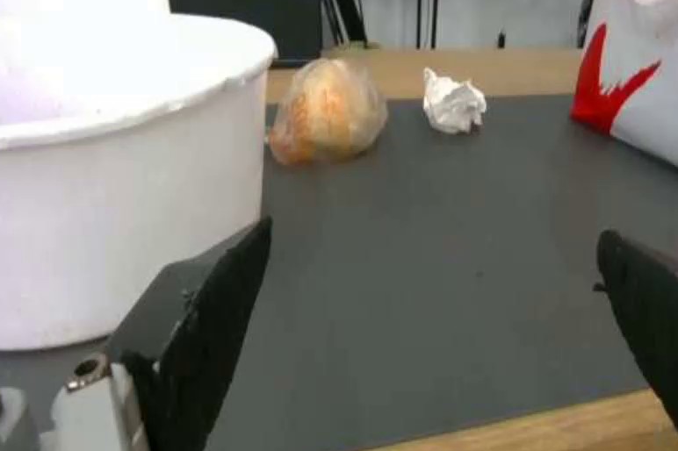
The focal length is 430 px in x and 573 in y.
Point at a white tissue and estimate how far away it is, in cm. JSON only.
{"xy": [454, 104], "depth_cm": 41.5}
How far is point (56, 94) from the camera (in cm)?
31.7
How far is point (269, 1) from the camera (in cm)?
60.2
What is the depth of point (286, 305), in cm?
24.5
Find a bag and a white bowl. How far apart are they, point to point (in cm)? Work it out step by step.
Bag: at (331, 113), depth ≈ 37.2 cm
White bowl: at (120, 126), depth ≈ 17.3 cm
Gap across the image ≈ 7.4 cm
Depth gap = 37.2 - 17.3 = 19.9 cm
Total distance = √(gap across the image² + depth gap²) = √(7.4² + 19.9²) = 21.2 cm
